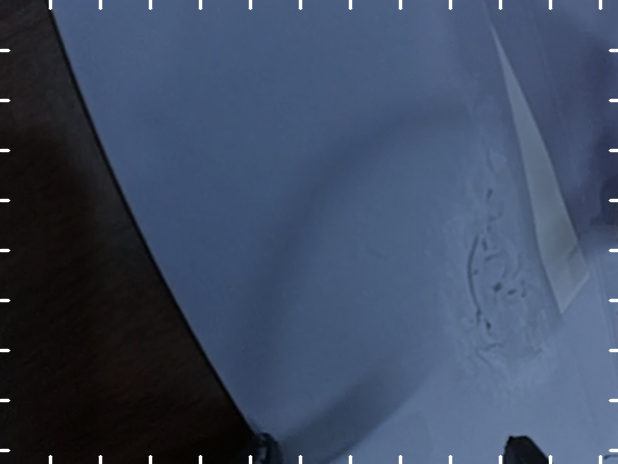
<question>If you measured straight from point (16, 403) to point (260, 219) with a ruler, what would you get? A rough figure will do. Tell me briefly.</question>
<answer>approx 6 centimeters</answer>
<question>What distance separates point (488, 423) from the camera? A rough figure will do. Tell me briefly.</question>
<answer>Roughly 13 centimeters.</answer>
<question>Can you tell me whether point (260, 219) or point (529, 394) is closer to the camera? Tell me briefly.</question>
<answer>Closer: point (260, 219)</answer>
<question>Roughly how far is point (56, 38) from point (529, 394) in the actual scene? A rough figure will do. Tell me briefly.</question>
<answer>I'd say 14 centimeters.</answer>
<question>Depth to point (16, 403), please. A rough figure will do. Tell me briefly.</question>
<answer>It's 8 centimeters away.</answer>
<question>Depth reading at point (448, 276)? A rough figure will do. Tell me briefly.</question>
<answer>12 centimeters or so.</answer>
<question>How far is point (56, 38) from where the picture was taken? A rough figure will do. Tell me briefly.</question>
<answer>About 8 centimeters.</answer>
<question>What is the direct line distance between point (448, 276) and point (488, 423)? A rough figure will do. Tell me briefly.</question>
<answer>About 4 centimeters apart.</answer>
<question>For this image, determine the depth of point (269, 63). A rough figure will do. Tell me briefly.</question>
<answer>Close to 9 centimeters.</answer>
